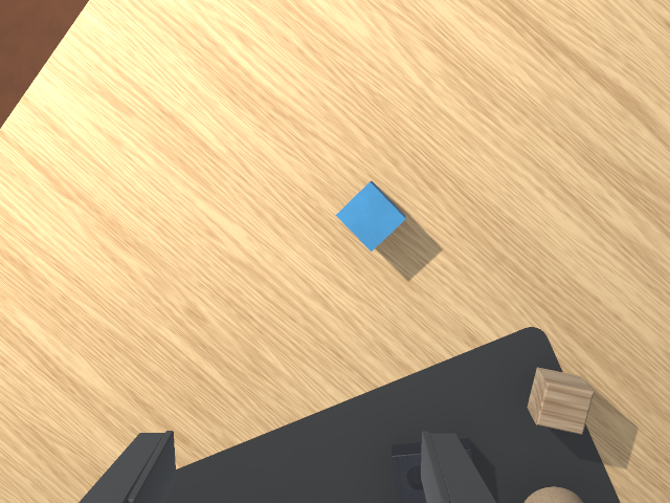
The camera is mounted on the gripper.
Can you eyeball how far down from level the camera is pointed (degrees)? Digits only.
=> 79
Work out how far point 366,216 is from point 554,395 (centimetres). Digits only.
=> 18.2
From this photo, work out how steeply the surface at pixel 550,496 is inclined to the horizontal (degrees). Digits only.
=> 87
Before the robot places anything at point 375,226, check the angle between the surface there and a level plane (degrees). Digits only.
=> 0
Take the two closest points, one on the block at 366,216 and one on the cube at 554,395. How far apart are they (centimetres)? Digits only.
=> 15.1
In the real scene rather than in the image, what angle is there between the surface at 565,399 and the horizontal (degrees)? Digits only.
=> 0
